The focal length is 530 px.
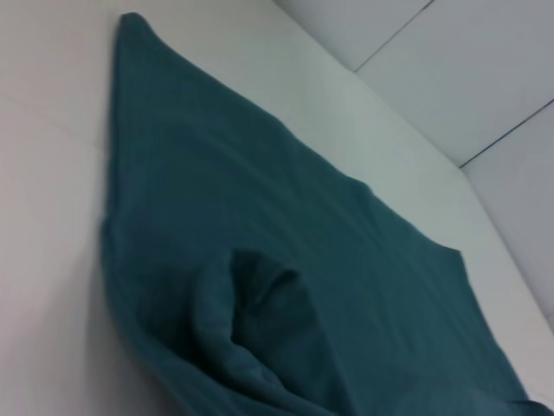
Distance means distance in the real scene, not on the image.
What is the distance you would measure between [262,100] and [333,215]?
5.74 inches

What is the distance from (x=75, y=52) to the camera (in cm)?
35.8

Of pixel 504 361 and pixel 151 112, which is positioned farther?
pixel 504 361

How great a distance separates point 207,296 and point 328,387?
95 mm

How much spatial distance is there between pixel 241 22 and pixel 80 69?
0.344m

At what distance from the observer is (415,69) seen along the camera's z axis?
952 millimetres

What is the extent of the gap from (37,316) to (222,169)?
0.207 metres

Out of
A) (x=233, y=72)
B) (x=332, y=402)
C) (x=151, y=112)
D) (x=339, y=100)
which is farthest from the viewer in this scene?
(x=339, y=100)

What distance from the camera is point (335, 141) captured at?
64.6 cm

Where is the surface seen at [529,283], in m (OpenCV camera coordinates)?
(0.467, 0.131, 0.963)

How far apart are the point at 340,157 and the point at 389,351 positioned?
0.882ft

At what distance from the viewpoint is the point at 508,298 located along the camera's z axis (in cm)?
81.2

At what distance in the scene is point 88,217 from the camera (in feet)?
0.904

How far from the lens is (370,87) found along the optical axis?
3.159 ft

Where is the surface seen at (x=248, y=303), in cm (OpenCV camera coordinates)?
(-1.4, 5.7, 32.4)

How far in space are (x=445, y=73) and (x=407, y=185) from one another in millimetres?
314

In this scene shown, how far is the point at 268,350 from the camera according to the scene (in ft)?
1.021

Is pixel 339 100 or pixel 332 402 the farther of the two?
pixel 339 100

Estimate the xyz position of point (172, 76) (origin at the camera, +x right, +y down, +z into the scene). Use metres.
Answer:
(-0.080, -0.109, 0.430)

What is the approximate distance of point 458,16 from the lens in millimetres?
888

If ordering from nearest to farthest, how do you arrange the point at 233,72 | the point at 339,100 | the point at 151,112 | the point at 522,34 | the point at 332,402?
the point at 332,402 < the point at 151,112 < the point at 233,72 < the point at 339,100 < the point at 522,34

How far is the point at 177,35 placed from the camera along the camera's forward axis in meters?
0.492

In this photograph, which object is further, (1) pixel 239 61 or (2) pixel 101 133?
(1) pixel 239 61
